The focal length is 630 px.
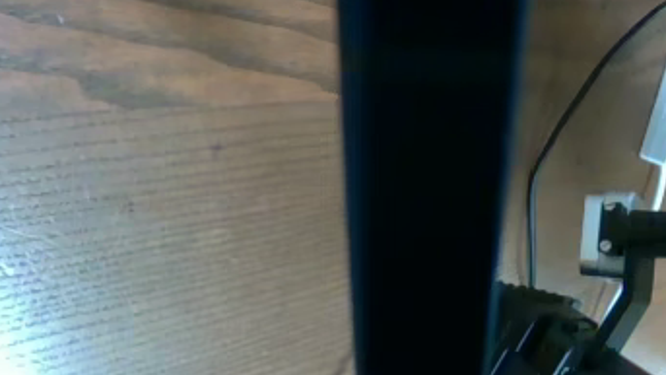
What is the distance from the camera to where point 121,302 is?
0.253 meters

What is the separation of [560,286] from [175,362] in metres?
0.323

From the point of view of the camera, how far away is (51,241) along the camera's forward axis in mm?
229

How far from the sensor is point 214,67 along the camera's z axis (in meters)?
0.242

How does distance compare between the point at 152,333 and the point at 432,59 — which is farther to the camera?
the point at 152,333

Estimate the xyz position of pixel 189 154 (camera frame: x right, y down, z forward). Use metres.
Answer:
(-0.053, -0.012, 0.248)

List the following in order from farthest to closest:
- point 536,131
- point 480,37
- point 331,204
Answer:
point 536,131
point 331,204
point 480,37

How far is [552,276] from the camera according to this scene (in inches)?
18.39

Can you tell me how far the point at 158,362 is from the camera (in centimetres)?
27.4

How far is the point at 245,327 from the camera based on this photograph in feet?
0.971

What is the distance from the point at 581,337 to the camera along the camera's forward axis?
0.263m

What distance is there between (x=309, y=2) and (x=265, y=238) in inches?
3.96

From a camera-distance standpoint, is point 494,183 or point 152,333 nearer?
point 494,183

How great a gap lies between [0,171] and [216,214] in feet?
0.258

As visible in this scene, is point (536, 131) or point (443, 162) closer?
point (443, 162)

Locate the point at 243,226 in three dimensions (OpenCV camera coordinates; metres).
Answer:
(-0.037, 0.017, 0.275)

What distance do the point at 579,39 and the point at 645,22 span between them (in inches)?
3.01

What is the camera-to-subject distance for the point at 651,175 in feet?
1.675

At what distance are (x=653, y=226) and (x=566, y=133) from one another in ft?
0.482

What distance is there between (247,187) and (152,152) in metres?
0.044

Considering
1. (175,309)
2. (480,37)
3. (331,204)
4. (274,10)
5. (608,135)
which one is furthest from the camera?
(608,135)

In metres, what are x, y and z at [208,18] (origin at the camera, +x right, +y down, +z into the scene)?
(-0.042, -0.059, 0.234)

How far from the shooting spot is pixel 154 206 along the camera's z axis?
0.247 metres
